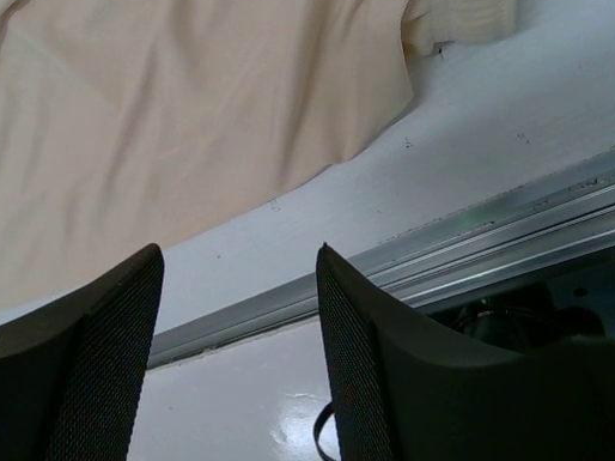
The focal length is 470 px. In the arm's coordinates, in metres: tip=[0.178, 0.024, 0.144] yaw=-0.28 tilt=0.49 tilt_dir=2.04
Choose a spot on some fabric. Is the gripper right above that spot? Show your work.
Fabric: at (107, 79)
Where the gripper would land: (331, 114)
Offset right in the picture ≈ -0.143 m
Offset up in the picture ≈ 0.006 m
Picture right, in the arm's axes = (cos(yaw), sin(yaw)) = (cos(-0.28), sin(-0.28)) = (0.961, -0.276)
Picture up, in the arm's axes = (-sin(yaw), cos(yaw)) = (0.276, 0.961)
Move = offset right × picture right + offset up × picture up = -0.143 × (0.961, -0.276) + 0.006 × (0.276, 0.961) = (-0.136, 0.045) m
Target = tip + move = (0.178, 0.024) + (-0.136, 0.045) = (0.042, 0.069) m
Distance to move = √((-0.136)² + 0.045²) = 0.143 m
Lined up (within 0.02 m)? 0.143 ≥ 0.02, so no
